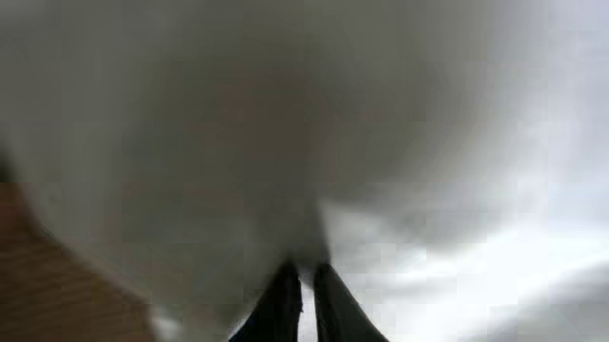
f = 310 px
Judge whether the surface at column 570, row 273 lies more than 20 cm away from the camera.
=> nope
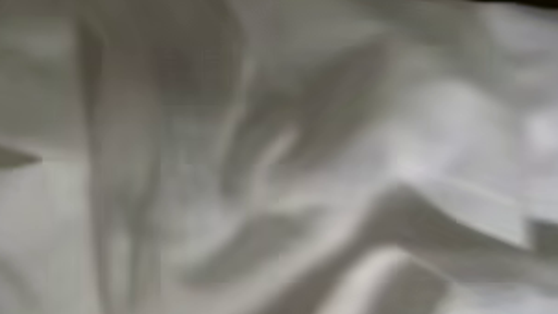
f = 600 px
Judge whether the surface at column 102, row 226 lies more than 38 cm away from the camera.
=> nope
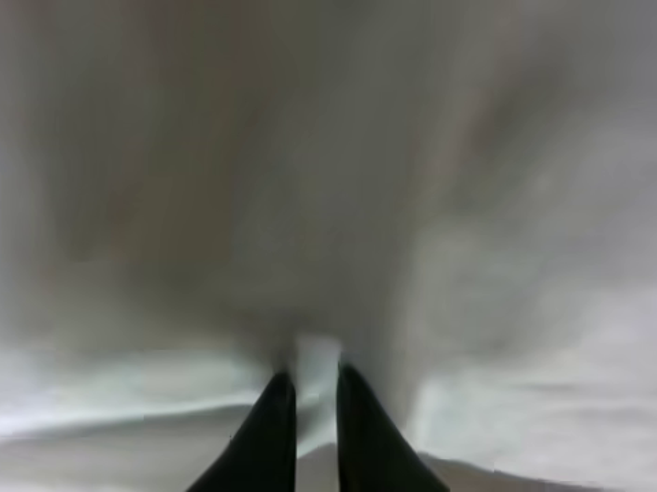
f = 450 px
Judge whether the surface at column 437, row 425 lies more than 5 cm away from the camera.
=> yep
